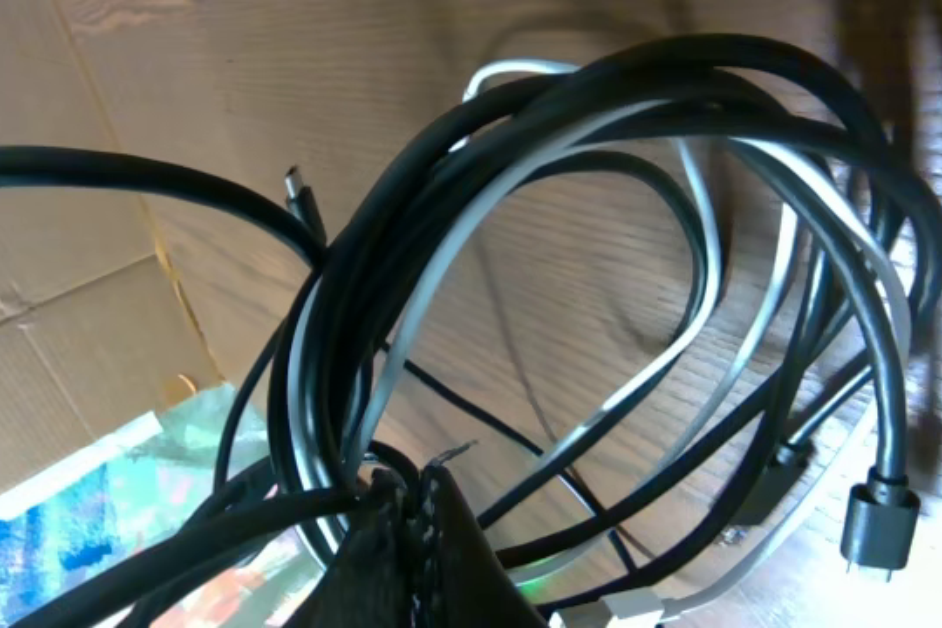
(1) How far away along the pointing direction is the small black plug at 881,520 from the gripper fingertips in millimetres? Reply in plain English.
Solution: The small black plug at 881,520 lies ahead of the gripper tips, along the gripper axis, by 25 mm.
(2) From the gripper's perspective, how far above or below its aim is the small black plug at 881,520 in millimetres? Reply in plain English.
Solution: To bring the jaws onto the small black plug at 881,520 vertically in the wrist view, the gripper should travel 25 mm down.
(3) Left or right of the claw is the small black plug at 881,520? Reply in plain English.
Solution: Aligning the TCP with the small black plug at 881,520 requires a shift to the right.
